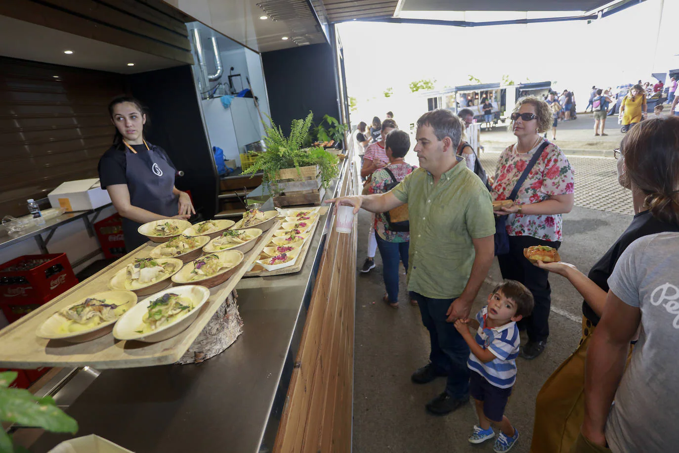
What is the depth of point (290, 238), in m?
1.970
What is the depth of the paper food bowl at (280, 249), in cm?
185.7
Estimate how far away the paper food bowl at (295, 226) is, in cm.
221.6
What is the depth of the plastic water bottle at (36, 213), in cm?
392.0
